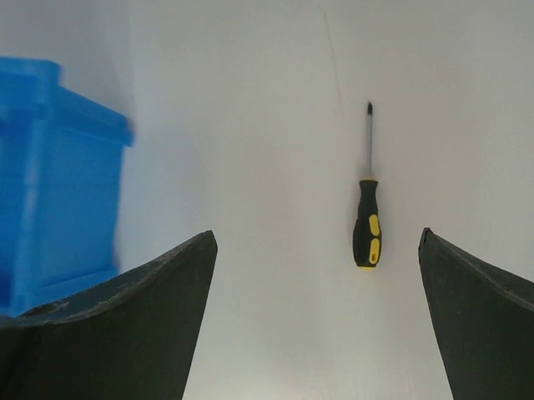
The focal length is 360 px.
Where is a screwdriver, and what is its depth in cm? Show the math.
Position in the image: (367, 228)
Opposite edges: (367, 106), (367, 267)
Size in the image = 267 - 106 = 161 px
True size ~ 15.3 cm
Distance from the camera = focal length * true size / size in the image = 360 * 15.3 / 161 = 34.2 cm
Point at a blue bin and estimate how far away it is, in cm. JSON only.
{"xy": [45, 139], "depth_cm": 25.3}
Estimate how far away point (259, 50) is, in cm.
35.5
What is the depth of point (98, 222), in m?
0.327
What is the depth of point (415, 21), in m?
0.349
